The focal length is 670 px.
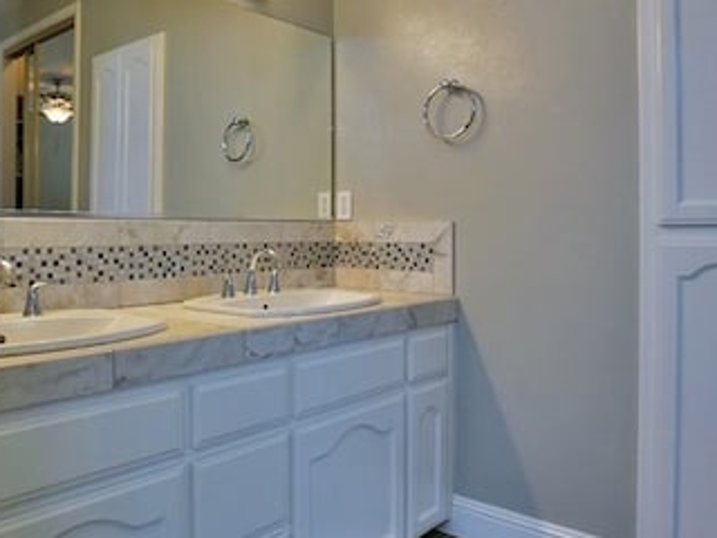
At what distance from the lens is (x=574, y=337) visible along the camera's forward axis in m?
2.00

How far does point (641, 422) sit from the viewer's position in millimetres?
1878

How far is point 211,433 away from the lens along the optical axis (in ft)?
4.63

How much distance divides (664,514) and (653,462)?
13cm

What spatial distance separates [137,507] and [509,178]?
55.6 inches

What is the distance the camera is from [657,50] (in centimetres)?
178

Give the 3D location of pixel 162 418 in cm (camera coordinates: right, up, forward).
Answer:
(-39, -29, 131)

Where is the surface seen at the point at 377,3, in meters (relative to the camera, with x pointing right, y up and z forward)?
(0.07, 0.95, 2.37)

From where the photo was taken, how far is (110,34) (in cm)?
183

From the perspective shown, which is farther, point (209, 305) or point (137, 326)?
point (209, 305)

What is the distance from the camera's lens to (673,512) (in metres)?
1.84

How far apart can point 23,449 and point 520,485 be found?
152 cm

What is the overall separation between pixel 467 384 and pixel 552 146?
0.80 m

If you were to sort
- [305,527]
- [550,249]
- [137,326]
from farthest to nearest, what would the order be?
[550,249], [305,527], [137,326]

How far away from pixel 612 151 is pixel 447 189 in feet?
1.75

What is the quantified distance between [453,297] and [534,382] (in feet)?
1.18

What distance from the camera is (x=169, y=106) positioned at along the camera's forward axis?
2.01 meters

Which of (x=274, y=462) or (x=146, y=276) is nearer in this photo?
(x=274, y=462)

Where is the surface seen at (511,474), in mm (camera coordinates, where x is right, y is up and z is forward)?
(476, -638, 2149)

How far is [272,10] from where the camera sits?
90.1 inches

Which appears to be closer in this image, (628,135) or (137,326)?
(137,326)

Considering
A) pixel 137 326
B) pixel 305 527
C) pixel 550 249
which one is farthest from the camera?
pixel 550 249

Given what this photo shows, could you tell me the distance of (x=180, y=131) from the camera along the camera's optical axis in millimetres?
2044
